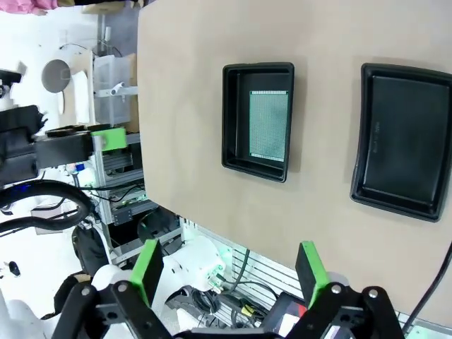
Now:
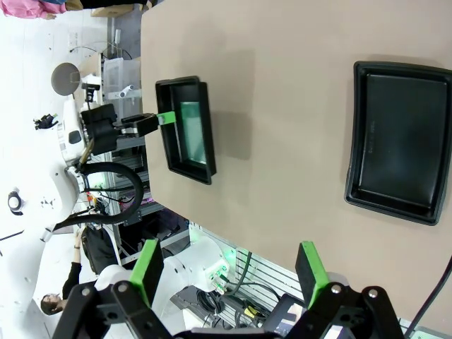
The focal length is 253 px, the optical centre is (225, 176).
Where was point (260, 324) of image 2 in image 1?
[257, 323]
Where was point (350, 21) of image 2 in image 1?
[357, 24]
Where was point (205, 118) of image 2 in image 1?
moved
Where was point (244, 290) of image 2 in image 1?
[240, 289]
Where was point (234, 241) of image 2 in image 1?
[235, 240]
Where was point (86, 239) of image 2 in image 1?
[77, 238]
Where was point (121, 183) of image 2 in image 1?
[111, 182]
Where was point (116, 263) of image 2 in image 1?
[107, 262]
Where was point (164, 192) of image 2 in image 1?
[160, 191]
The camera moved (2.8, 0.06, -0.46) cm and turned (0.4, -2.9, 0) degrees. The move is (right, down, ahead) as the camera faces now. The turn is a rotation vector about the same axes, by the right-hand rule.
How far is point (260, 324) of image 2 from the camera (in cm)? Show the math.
Same point in image 1: (257, 323)
Lens distortion: too large to triangulate
Depth by eye ~ 72.8 cm
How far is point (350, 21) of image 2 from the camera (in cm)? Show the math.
Same point in image 1: (357, 24)
Lens distortion: too large to triangulate
Depth by eye ~ 27.4 cm
